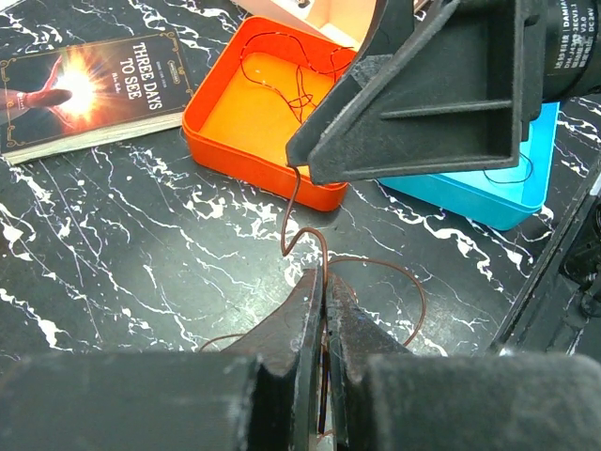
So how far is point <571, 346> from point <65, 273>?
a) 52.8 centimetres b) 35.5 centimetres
a
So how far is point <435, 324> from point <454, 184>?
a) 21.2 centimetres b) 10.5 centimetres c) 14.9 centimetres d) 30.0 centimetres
c
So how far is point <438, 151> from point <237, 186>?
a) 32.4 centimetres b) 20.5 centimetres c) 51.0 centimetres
a
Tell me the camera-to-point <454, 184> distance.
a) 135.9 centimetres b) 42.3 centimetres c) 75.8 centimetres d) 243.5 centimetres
b
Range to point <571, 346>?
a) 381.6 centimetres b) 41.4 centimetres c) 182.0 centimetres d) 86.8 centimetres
b
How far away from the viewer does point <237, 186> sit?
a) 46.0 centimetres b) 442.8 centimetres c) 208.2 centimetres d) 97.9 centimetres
a
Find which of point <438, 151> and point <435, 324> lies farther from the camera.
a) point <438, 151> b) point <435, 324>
b
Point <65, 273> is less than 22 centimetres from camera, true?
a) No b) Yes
a
